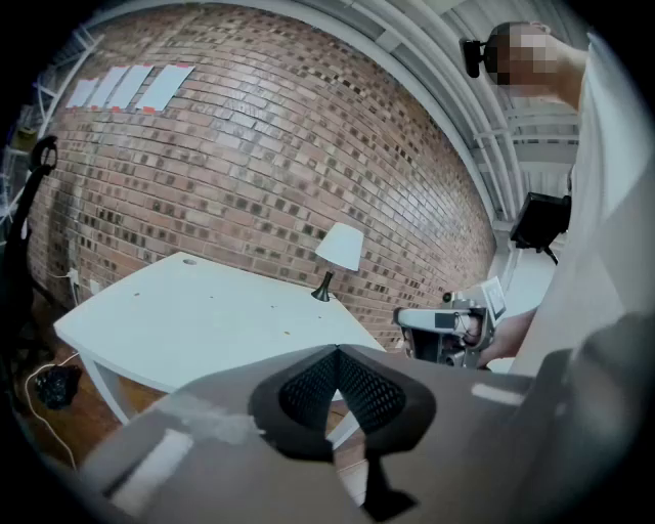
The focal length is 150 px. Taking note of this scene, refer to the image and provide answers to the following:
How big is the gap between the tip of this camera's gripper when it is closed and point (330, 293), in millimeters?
793

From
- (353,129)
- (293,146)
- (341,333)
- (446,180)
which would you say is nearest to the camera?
(341,333)

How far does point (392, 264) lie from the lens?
1.040 metres

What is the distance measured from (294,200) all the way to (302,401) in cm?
75.4

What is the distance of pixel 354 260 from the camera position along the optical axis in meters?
0.663

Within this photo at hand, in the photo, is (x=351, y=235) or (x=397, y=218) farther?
(x=397, y=218)

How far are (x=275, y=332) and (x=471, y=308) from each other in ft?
1.367

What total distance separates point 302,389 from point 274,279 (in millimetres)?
724

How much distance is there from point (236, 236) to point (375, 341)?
724mm

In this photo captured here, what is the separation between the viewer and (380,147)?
76.8cm

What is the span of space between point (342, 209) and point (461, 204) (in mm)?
1352

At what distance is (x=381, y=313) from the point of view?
1.132 metres

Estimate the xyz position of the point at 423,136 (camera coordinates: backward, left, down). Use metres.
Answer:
(-0.857, -0.690, -0.990)

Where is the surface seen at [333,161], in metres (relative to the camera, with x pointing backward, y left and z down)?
(-0.701, -0.007, -0.545)

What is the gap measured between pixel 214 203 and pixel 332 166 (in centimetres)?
58.8

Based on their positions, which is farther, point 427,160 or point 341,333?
point 427,160

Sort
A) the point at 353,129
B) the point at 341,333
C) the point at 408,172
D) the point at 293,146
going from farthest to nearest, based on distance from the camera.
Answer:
1. the point at 408,172
2. the point at 353,129
3. the point at 293,146
4. the point at 341,333

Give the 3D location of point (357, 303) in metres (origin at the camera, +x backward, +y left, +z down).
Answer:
(-1.011, -0.174, 0.242)

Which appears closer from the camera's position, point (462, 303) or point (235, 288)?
point (462, 303)

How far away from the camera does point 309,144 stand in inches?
25.02

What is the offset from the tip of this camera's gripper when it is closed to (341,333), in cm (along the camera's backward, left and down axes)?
(-38.3, -2.4, 16.7)

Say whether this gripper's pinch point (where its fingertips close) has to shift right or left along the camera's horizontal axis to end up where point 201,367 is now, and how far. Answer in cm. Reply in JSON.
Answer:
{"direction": "left", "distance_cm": 22.3}

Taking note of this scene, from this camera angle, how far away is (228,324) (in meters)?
0.315

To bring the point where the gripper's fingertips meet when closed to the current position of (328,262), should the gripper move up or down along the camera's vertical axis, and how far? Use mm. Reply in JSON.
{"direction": "up", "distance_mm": 80}

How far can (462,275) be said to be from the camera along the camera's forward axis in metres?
1.586

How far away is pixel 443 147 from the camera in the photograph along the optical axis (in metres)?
0.960

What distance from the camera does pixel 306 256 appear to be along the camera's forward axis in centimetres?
79.1
